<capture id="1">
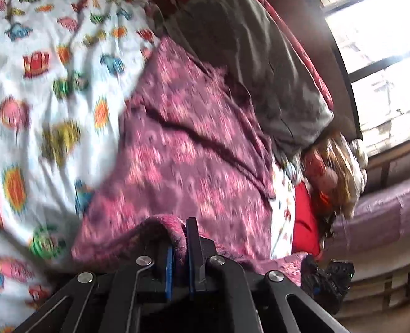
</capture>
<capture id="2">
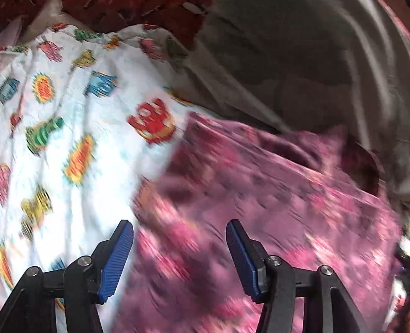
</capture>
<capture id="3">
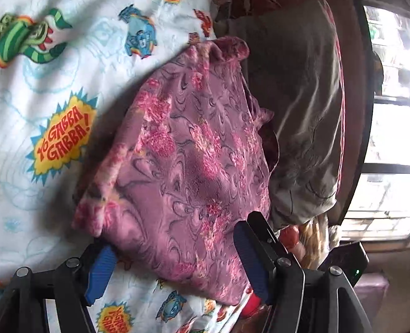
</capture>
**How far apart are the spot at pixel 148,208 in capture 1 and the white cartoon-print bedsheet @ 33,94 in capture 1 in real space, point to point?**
Best guess: 7.9 inches.

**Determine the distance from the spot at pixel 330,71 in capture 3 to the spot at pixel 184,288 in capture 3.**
I get 18.3 inches.

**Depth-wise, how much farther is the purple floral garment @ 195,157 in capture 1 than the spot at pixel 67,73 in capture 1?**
The gap is 5.1 inches.

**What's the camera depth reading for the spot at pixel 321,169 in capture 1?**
36.2 inches from the camera.

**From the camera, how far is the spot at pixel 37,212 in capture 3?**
Somewhere near 2.8 inches.

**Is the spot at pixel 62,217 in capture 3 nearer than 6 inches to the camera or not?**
yep

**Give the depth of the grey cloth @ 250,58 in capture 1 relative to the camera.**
About 16.1 inches.

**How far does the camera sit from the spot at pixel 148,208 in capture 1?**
About 8.8 inches from the camera.

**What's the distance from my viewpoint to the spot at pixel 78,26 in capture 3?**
Looks like 3.1 inches.

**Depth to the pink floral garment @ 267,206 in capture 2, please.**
Maybe 5.9 inches.

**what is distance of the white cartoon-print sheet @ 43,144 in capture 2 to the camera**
5.2 inches or so.

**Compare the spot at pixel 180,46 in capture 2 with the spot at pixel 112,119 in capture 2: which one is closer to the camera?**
The spot at pixel 112,119 in capture 2 is closest.

